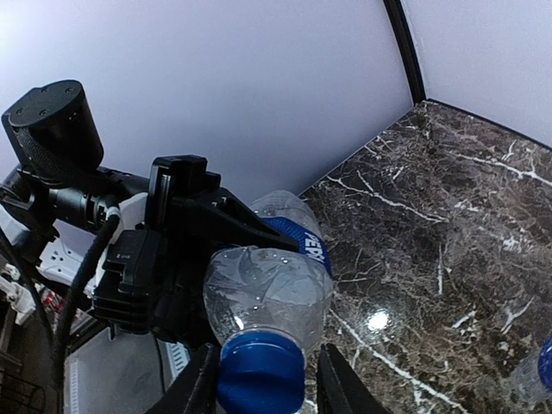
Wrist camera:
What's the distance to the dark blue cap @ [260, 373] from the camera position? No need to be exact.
8 centimeters
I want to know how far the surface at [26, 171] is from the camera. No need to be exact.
18 centimeters
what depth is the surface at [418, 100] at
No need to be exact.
70 centimeters
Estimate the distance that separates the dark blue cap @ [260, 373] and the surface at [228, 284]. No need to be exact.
6 centimeters
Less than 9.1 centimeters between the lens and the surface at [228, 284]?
no
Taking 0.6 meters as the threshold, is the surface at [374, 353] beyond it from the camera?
no
